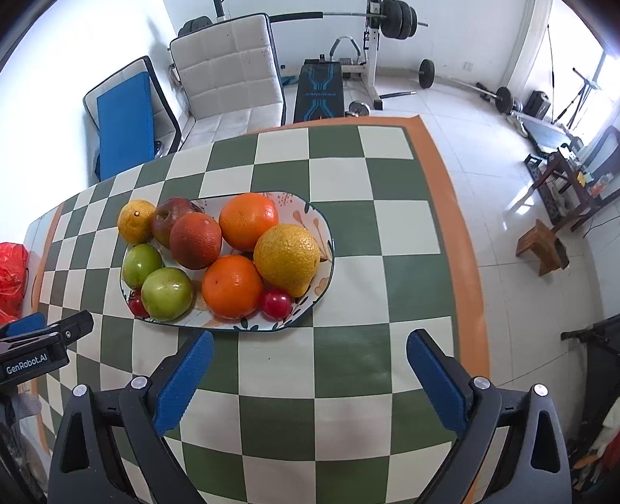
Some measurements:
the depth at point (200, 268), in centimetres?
21.6 cm

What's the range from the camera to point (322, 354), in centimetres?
22.7 cm

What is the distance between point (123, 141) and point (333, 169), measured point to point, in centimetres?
91.9 cm

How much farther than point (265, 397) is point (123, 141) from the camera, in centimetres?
46.3 cm

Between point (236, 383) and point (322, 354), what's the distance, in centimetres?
9.7 cm

